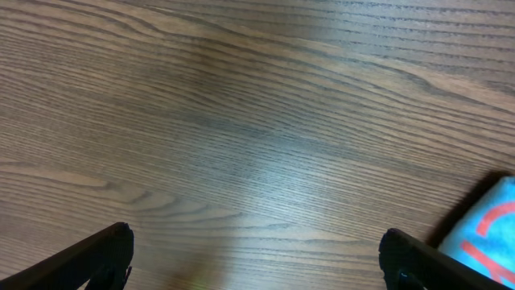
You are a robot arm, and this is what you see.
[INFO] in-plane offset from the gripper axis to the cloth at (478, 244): 18.7 cm right / 10.0 cm down
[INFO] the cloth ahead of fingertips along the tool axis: 9.0 cm
